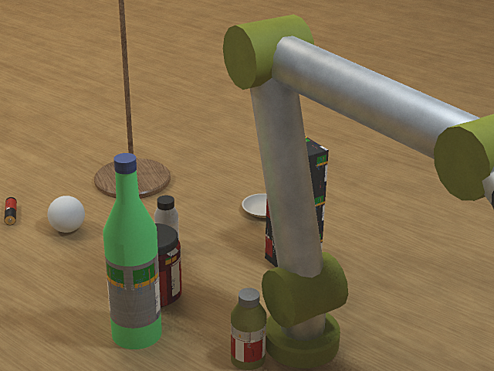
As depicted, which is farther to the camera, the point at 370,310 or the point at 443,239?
the point at 443,239

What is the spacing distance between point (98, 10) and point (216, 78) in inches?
27.87

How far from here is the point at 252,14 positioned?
265.4cm

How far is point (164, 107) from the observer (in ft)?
6.545

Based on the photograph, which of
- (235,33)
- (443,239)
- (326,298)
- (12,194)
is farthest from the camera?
(12,194)

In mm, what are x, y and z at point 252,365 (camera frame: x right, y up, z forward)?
(8, -259, 1180)

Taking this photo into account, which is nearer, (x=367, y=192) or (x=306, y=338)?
(x=306, y=338)

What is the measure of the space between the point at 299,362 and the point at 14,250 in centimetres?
57.4

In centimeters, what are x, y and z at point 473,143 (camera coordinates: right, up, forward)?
(24.4, 4.5, 88.2)

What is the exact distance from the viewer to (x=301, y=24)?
1091mm

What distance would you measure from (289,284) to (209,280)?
27.2cm

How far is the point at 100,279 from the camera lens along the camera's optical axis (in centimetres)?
137.4

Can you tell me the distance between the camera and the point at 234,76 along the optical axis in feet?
3.636

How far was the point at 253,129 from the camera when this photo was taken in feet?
6.212

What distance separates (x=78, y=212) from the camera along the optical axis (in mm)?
1471

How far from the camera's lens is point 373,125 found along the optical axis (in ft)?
3.248

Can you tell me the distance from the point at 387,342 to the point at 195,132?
80.1 centimetres
